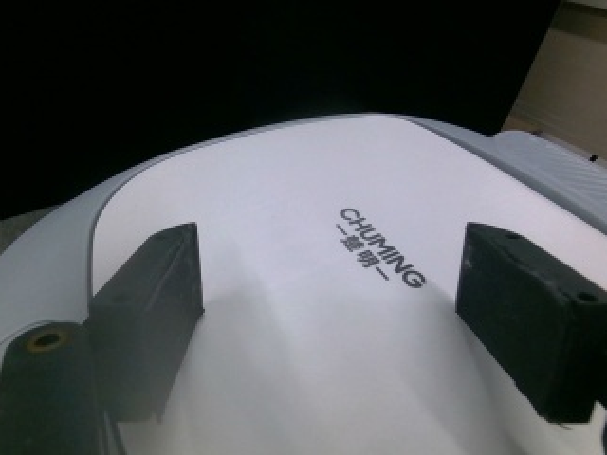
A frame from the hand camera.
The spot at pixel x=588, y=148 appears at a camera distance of 1.6 m.
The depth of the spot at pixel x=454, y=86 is 1.3 m.
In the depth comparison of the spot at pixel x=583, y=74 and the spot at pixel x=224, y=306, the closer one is the spot at pixel x=224, y=306.
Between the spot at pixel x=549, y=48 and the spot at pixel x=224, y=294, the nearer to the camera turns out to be the spot at pixel x=224, y=294.
